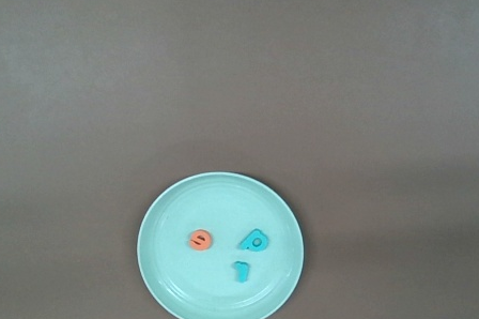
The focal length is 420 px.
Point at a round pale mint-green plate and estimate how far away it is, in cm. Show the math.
Pixel: (196, 285)
Endpoints: (138, 251), (303, 251)
Apparent span = 303 - 138 = 165 px
Physical span ~ 19.8 cm
Distance = focal length * physical span / apparent span = 420 * 19.8 / 165 = 50.4 cm
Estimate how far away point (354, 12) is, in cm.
44.8
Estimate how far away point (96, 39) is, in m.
0.46
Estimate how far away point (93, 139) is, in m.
0.49
